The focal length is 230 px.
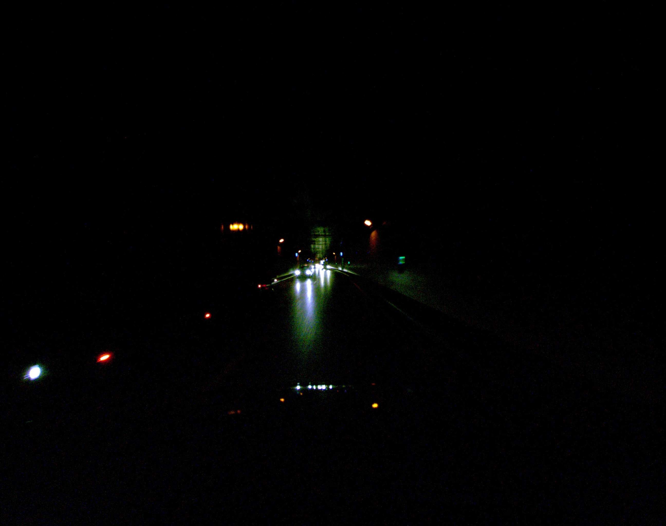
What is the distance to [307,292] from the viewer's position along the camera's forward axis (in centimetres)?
1362

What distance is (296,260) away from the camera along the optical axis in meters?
42.8

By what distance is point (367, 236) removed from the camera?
18.9m

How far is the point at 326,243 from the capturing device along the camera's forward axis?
117ft

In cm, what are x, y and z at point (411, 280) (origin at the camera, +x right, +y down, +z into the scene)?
(279, 53, 847)

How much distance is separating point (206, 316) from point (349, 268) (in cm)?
3164

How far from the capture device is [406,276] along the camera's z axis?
356 inches

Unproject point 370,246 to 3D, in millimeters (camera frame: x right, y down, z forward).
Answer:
(2737, -1445, 17565)

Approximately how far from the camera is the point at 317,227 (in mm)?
19241

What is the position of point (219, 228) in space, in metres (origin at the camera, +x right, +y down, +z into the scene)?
(-2.19, -0.70, 4.48)

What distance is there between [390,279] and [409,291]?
2.92 meters

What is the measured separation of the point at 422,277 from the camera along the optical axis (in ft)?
24.0

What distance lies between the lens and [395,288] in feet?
35.2

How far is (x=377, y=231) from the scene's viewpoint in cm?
1466
